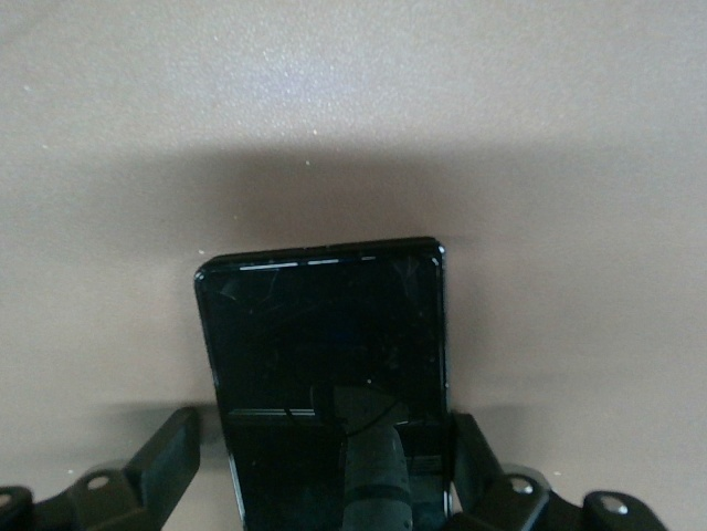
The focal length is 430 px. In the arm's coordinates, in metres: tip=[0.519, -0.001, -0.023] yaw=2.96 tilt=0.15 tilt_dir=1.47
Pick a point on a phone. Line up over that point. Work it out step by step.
Phone: at (325, 336)
Spot straight below the gripper: (328, 423)
Offset right in the image ≈ 0.002 m
Offset up in the image ≈ 0.048 m
Image right, in the arm's axes = (cos(yaw), sin(yaw)) = (cos(2.96), sin(2.96)) = (-0.984, 0.181)
Image up, in the arm's axes = (-sin(yaw), cos(yaw)) = (-0.181, -0.984)
Move = offset right × image right + offset up × image up = 0.002 × (-0.984, 0.181) + 0.048 × (-0.181, -0.984) = (-0.011, -0.047) m
New position = tip + move = (0.519, -0.001) + (-0.011, -0.047) = (0.508, -0.048) m
Distance to move = √((-0.011)² + (-0.047)²) = 0.048 m
Lined up to begin with (within 0.02 m)? 0.048 ≥ 0.02, so no
